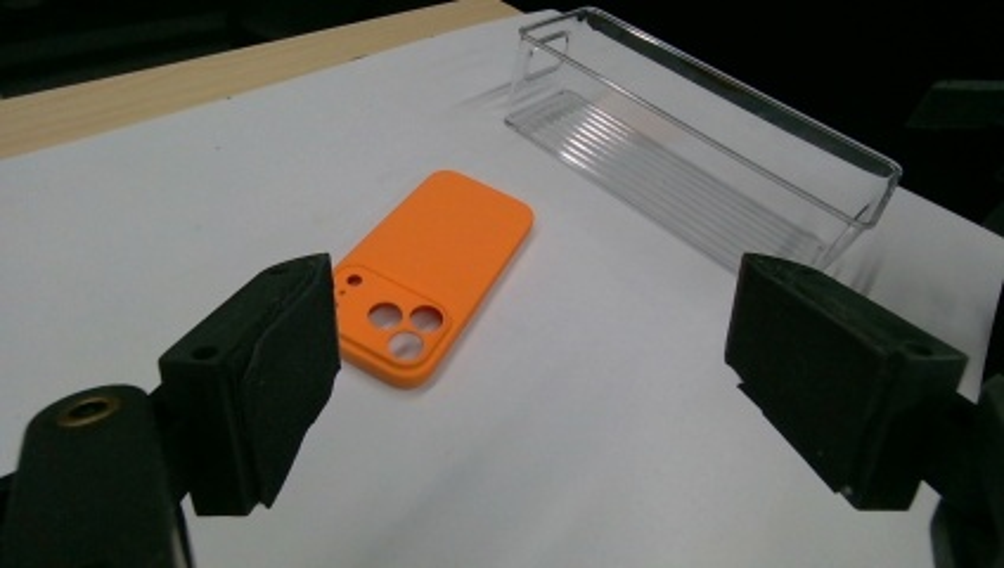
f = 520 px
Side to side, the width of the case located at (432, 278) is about 7.7 centimeters.
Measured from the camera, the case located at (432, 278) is 27.9 centimeters away.
